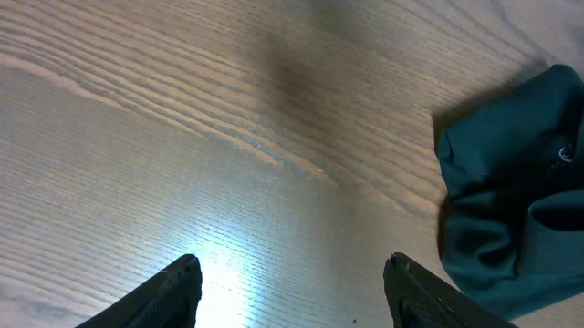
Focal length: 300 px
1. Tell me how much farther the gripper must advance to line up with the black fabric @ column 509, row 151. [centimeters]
20.0 centimeters
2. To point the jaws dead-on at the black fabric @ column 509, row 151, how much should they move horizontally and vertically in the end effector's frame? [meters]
0.216 meters to the right, then 0.046 meters down
